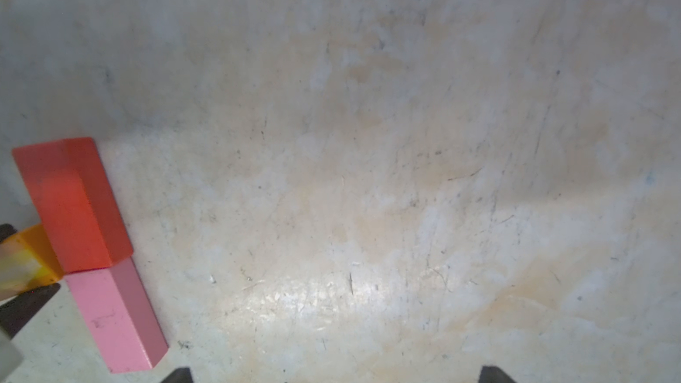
Operator: Okay, and how long is the pink block located at (109, 294)? In centimeters, please.
Robot: 5.9 cm
Operator: The pink block located at (109, 294) from the red block located at (60, 166), distance? In centimeters, please.
Robot: 6.3 cm
